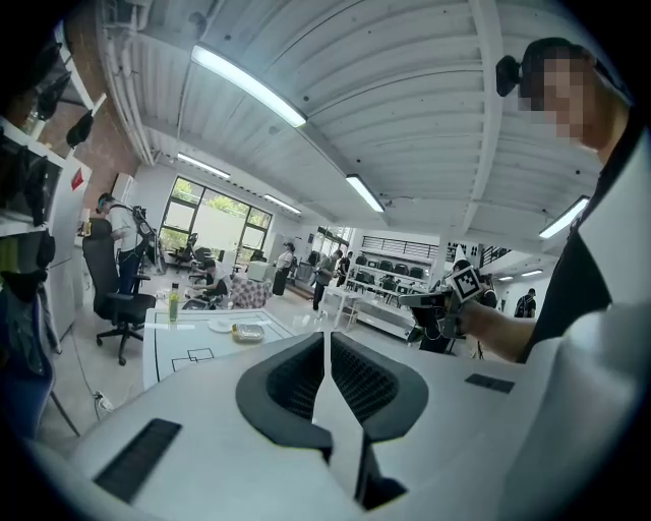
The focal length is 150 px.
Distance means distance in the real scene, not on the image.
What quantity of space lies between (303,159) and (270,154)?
655mm

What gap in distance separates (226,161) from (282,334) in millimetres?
3400

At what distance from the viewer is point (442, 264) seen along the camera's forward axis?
10.303ft

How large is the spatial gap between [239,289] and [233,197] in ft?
12.84

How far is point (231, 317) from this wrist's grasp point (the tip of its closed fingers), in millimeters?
1027

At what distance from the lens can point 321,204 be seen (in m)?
4.42

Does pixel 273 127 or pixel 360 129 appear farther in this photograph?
pixel 273 127

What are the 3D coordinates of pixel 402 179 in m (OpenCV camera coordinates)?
(1.284, -1.331, 2.326)

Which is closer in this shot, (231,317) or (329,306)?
(231,317)

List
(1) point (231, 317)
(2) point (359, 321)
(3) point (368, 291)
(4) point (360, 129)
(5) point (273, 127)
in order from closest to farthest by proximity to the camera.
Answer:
(1) point (231, 317)
(4) point (360, 129)
(5) point (273, 127)
(2) point (359, 321)
(3) point (368, 291)

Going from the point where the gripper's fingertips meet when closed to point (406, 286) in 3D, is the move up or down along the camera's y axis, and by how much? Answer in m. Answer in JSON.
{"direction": "down", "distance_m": 0.633}

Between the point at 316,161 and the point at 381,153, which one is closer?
the point at 381,153

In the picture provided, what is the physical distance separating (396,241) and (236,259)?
6.21 metres

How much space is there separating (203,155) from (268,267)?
10.345 feet

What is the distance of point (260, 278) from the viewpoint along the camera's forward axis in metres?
2.30

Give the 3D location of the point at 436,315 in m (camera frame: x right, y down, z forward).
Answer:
(0.257, 0.138, 0.304)

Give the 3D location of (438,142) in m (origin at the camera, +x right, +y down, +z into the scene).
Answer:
(1.328, -1.363, 1.341)

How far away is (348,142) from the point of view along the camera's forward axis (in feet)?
6.11

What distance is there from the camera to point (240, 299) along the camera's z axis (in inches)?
87.66

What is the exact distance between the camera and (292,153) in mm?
2339

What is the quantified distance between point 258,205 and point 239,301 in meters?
3.90

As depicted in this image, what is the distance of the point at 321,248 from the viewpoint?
564.0 centimetres

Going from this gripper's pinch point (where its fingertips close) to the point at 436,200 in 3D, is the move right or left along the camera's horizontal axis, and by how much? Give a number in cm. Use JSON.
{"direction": "right", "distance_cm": 210.6}

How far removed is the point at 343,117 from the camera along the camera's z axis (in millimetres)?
1444

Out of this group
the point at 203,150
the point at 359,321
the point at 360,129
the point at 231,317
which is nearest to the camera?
the point at 231,317

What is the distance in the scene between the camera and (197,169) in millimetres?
3318

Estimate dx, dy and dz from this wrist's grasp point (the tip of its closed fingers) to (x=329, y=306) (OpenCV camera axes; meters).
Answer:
(0.044, 1.343, 4.102)
